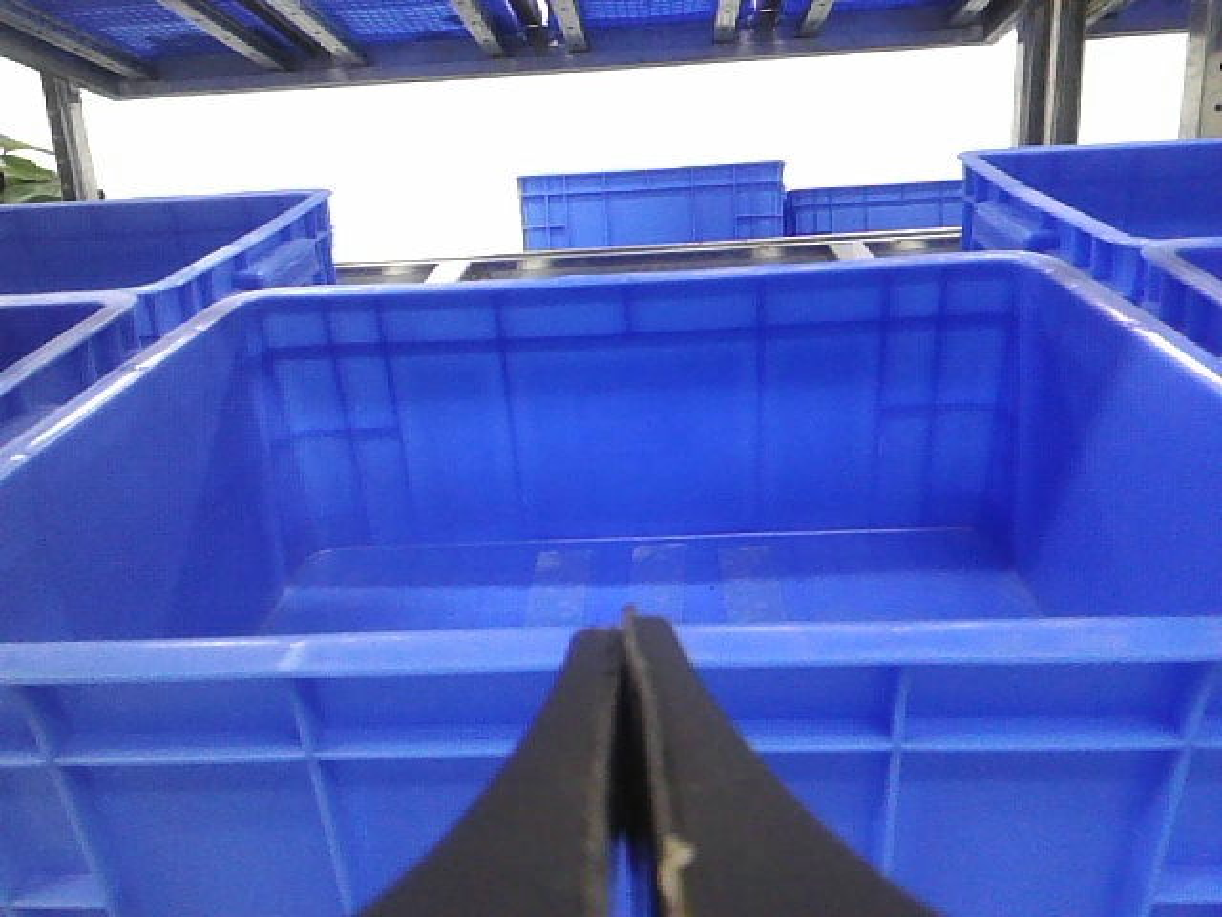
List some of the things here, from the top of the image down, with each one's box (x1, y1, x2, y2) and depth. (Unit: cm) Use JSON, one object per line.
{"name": "blue plastic bin", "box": [960, 139, 1222, 302], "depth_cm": 75.8}
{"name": "blue plastic bin", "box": [519, 162, 785, 250], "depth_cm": 140.5}
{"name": "blue plastic bin", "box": [787, 181, 964, 235], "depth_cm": 162.7}
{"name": "blue plastic bin", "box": [0, 191, 336, 344], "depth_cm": 82.2}
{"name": "blue plastic bin", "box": [0, 254, 1222, 917], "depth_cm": 51.8}
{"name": "blue plastic bin", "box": [0, 292, 137, 443], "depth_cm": 43.0}

